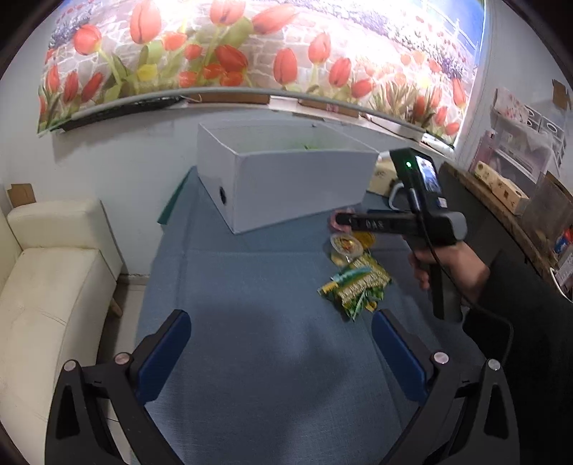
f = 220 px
Input: Give the depth of the spot at x=145, y=297 relative to the camera.
[A] 24.0 inches [B] 16.9 inches [C] 12.0 inches [D] 8.4 inches
Output: D
Input: how far away is the spot at x=138, y=117 from the camera in this shot
[A] 8.6 inches [B] 16.4 inches
Output: B
Input: How far away from the viewer does the spot at x=207, y=304 sit?
[A] 8.7 inches [B] 16.2 inches [C] 4.7 inches [D] 2.5 inches
Output: A
Input: camera to the spot at x=303, y=98 distance pls
[A] 36.0 inches [B] 71.2 inches [C] 18.2 inches
Output: C
Input: how far away is the spot at x=422, y=258 from the spot at x=207, y=304
[A] 18.4 inches [B] 9.5 inches
Output: B
Input: Report the depth value at the spot at x=385, y=115.
[A] 42.2 inches [B] 20.8 inches [C] 85.7 inches
Output: B
Input: Range to the spot at x=123, y=249?
[A] 28.1 inches [B] 226.8 inches [C] 56.4 inches [D] 113.1 inches
Output: A
